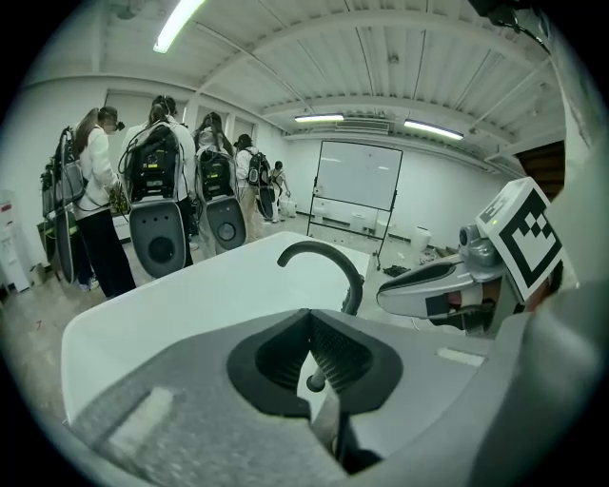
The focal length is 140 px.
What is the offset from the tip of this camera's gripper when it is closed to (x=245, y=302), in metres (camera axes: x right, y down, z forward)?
(-0.238, 0.182, 0.385)

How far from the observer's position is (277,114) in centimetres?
268.3

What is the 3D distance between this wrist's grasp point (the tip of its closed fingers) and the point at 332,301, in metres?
0.491

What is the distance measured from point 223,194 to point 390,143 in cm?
382.6

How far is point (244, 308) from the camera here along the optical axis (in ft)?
1.549

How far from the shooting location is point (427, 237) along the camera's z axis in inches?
106.76

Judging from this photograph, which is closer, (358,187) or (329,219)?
(358,187)

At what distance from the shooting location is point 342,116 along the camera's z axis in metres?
2.273

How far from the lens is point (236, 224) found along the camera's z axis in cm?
129.8

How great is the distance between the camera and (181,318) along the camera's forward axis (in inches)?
14.54

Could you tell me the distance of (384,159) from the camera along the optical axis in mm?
1657

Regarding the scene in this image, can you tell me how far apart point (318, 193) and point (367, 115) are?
2382mm

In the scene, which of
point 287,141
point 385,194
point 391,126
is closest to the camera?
point 385,194

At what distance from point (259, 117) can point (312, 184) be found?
2.338 metres

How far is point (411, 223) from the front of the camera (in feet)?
10.652

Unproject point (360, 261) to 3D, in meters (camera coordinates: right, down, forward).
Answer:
(0.338, 0.128, 0.871)

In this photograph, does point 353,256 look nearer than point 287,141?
Yes

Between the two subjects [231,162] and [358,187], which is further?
[358,187]

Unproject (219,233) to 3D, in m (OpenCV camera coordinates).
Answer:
(-0.793, -0.068, 1.186)

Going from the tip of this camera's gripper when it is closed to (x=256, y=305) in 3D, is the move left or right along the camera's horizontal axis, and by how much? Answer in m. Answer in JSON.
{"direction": "left", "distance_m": 0.196}

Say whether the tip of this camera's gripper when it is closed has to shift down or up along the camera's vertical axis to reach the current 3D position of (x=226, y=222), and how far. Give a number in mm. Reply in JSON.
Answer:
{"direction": "up", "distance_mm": 228}

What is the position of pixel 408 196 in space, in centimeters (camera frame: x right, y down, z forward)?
(258.1, -113.1, 310.5)

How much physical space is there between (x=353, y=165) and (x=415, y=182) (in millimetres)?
2358

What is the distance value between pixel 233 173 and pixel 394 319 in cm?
196.8

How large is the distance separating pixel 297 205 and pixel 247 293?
13.603 ft

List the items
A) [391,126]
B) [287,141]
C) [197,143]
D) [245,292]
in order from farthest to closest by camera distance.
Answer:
[287,141], [391,126], [197,143], [245,292]

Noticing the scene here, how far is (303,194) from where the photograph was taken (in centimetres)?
427.5
